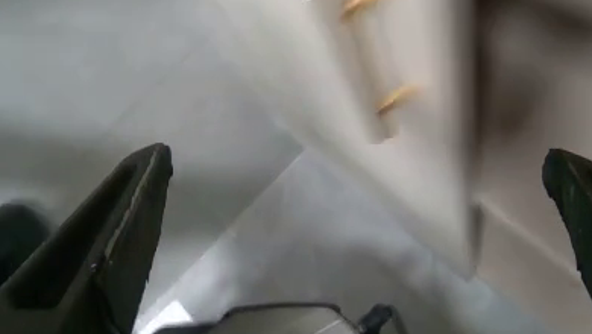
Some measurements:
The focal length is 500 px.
The depth of the spot at (20, 114) is 23 inches.
The spot at (66, 93) is at a depth of 23 inches.
Judging by eye, the spot at (331, 202) is 37 inches from the camera.
